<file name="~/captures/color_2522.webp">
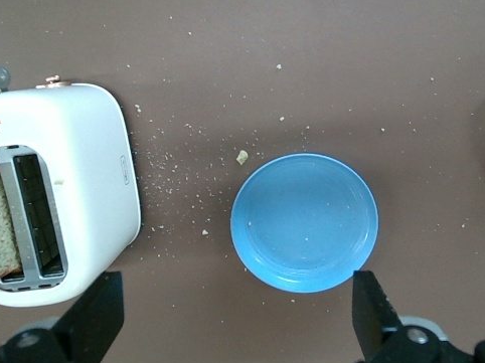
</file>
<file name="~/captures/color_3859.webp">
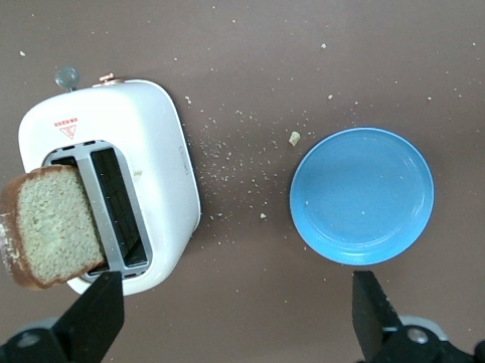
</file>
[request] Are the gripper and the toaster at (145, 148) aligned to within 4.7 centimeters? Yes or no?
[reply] No.
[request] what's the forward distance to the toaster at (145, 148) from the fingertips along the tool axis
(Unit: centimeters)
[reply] 23.1 centimeters ahead.
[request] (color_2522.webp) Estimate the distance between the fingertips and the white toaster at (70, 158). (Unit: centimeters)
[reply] The white toaster at (70, 158) is 28.5 centimeters away.
